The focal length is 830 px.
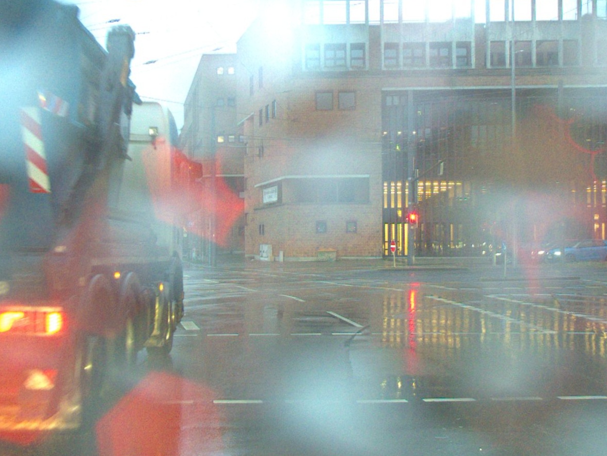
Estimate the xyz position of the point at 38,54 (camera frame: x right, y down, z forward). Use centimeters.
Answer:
(-188, -117, 592)

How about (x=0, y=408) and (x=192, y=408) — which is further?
(x=192, y=408)

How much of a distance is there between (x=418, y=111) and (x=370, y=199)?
24.9ft

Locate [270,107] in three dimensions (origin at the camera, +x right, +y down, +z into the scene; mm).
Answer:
(-2869, -9896, 72036)

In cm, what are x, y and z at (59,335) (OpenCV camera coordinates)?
(-152, 64, 518)

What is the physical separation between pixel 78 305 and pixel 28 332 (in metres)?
0.71

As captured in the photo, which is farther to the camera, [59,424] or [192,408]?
[192,408]

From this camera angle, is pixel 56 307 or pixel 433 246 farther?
pixel 433 246

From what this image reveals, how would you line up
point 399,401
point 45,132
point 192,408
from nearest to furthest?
point 45,132
point 192,408
point 399,401

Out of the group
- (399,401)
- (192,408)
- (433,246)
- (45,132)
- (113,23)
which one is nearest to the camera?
(45,132)

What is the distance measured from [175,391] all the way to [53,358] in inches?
140

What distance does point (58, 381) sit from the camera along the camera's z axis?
5052mm

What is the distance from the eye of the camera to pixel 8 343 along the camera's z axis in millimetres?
5138

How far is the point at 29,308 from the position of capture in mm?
5222

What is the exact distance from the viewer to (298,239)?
66.8m

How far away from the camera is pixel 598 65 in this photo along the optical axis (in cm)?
6637

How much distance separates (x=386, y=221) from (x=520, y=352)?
26.0 meters

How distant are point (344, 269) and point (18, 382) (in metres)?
61.9

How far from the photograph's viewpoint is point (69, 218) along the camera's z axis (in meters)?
6.17

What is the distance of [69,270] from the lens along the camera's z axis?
19.4 ft

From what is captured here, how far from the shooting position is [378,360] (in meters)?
10.5

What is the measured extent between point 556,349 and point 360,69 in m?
32.1

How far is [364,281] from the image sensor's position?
3150 cm
